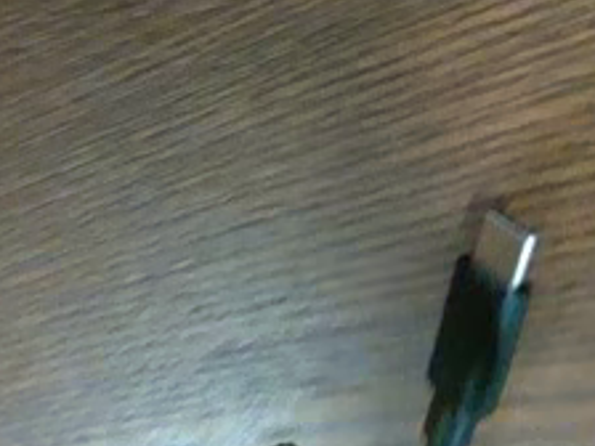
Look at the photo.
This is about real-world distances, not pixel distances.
Distance (the spot at 25,213, the spot at 553,219): 8.5 centimeters
sensor-to-spot at 216,354 distance: 13.9 centimeters
distance from camera to the spot at 25,213: 14.5 centimeters
